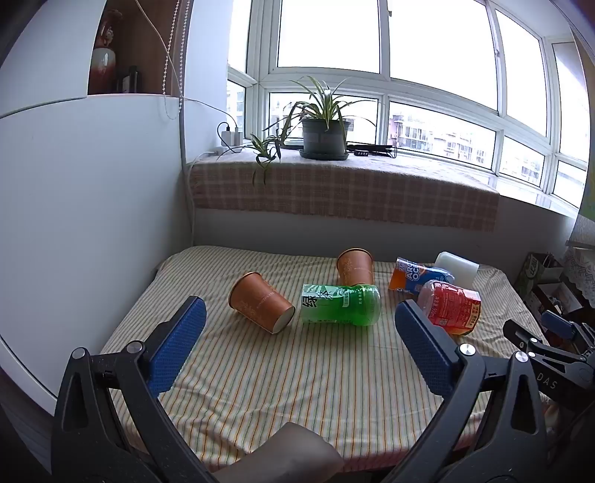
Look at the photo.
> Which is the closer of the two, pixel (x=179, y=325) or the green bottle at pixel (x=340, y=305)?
The nearer to the camera, of pixel (x=179, y=325) and the green bottle at pixel (x=340, y=305), is pixel (x=179, y=325).
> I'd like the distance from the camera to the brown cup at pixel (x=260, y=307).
Seen from the camera, the brown cup at pixel (x=260, y=307) lies at a depth of 307 mm.
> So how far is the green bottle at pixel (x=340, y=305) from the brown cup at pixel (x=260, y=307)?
In the real scene, the green bottle at pixel (x=340, y=305) and the brown cup at pixel (x=260, y=307) are separated by 113 mm, point to point.
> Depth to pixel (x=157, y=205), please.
In camera coordinates, pixel (x=157, y=205) has a depth of 484 mm.
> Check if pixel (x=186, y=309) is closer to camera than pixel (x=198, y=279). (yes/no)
Yes
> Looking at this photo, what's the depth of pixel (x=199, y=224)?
Pixel (x=199, y=224) appears at a camera distance of 637 mm.
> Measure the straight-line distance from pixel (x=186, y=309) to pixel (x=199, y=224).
A straight line from pixel (x=186, y=309) to pixel (x=199, y=224) would be 601 mm long.
